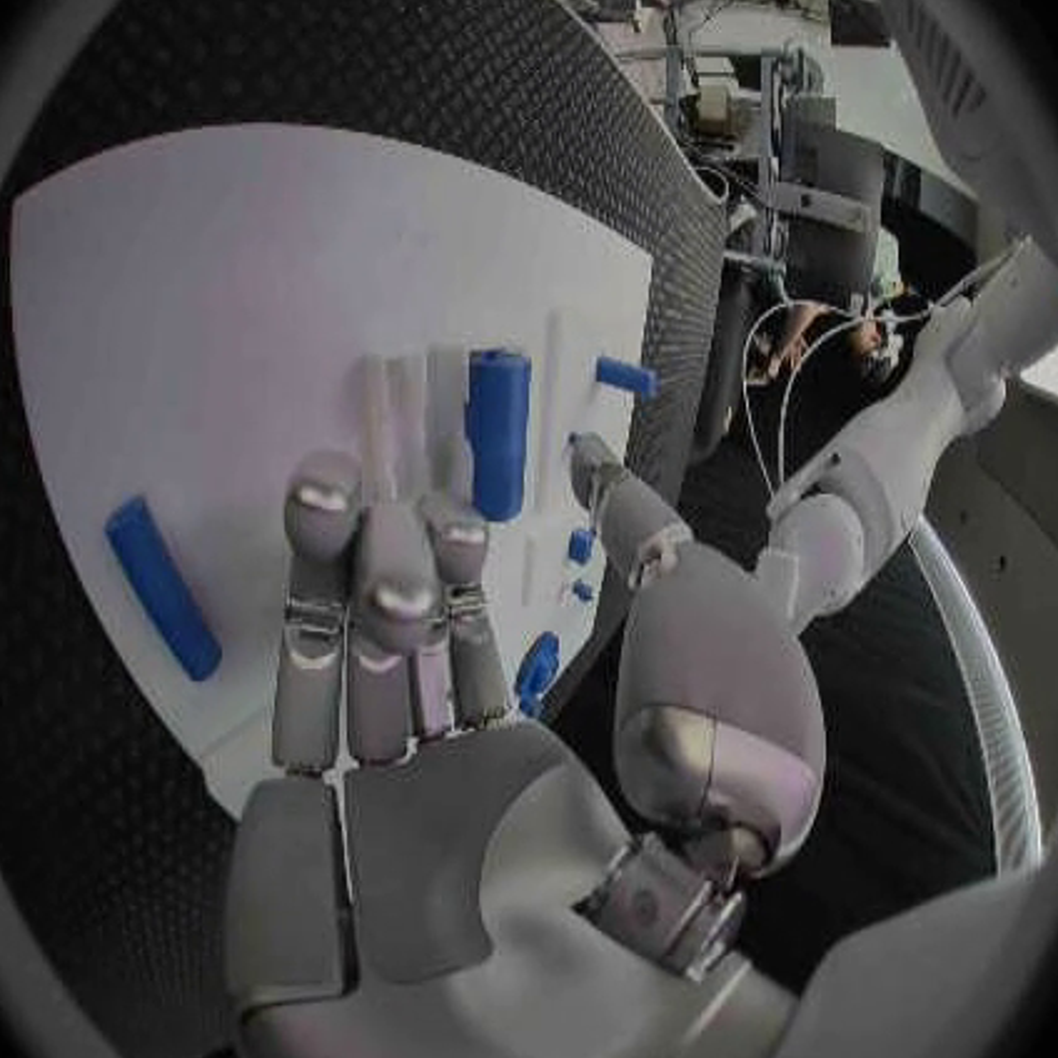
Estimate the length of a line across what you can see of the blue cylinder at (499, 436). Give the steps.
Physical size ~ 2.6 cm
Endpoints: (466, 435), (526, 437)
Size in the image = sqrt((526 - 466)**2 + (437 - 435)**2) = 60 px
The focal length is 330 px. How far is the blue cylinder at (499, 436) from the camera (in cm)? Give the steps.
Distance = focal length * physical size / size in the image = 330 * 2.6 / 60 = 14.3 cm
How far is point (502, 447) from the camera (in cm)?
13.9
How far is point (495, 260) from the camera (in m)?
0.14
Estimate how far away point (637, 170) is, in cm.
20.4
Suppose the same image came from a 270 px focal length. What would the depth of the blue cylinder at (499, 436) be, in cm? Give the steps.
Distance = focal length * physical size / size in the image = 270 * 2.6 / 60 = 11.7 cm
